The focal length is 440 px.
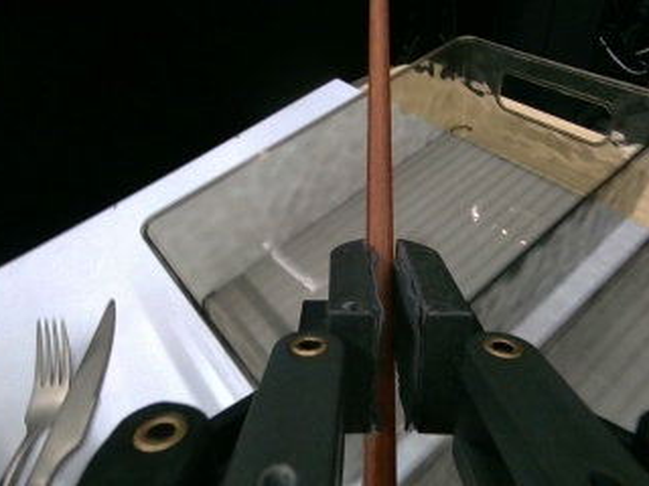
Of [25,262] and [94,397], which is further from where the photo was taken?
[25,262]

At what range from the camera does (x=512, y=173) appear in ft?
1.040

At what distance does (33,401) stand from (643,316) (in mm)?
345

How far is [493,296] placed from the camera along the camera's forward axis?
0.597 ft

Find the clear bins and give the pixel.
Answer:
(536,173)

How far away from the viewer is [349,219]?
0.314 m

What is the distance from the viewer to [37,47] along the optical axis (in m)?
0.374

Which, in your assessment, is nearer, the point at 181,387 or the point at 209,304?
the point at 181,387

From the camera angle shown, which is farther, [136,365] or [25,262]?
[25,262]

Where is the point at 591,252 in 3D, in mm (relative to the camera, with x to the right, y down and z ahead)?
(158, 5, 256)

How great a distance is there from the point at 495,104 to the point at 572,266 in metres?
0.142

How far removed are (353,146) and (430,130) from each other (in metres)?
0.082

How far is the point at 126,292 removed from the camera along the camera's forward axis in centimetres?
30.9

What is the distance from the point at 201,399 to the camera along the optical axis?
0.809 ft

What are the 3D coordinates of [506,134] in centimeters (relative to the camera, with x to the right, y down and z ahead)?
(13.9, -8.3, 33.2)

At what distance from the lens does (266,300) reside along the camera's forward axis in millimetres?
282

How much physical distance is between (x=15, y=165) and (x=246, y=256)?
0.826 feet

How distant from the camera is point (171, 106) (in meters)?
0.452
